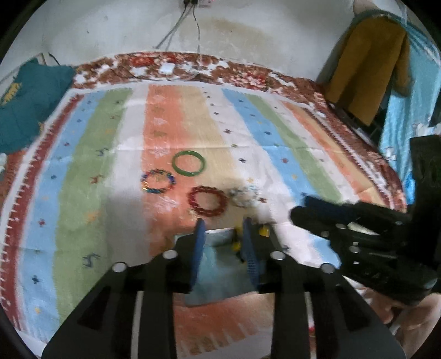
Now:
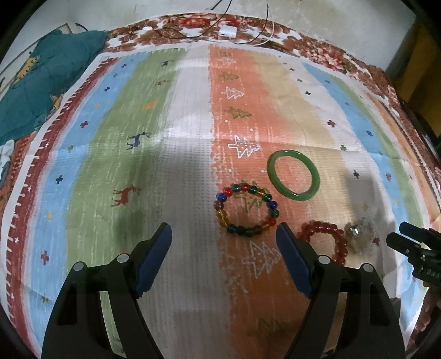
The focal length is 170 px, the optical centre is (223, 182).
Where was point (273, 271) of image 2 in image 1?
[171, 210]
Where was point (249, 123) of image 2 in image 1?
[164, 139]
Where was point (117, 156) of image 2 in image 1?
[90, 161]
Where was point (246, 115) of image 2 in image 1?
[163, 134]
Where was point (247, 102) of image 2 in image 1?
[166, 126]
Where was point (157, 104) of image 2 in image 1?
[112, 131]
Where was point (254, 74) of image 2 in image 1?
[176, 106]
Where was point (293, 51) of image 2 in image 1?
[218, 79]
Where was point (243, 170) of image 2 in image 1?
[157, 163]
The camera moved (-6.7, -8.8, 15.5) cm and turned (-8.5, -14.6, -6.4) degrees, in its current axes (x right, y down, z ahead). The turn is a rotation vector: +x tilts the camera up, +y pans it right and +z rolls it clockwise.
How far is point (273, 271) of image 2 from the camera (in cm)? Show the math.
In image 1: (171, 210)
Lens distortion: too large to triangulate
Depth ≈ 14.7 cm
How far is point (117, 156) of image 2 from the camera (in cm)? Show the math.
In image 1: (90, 161)
Lens distortion: too large to triangulate
Depth ≈ 18.8 cm
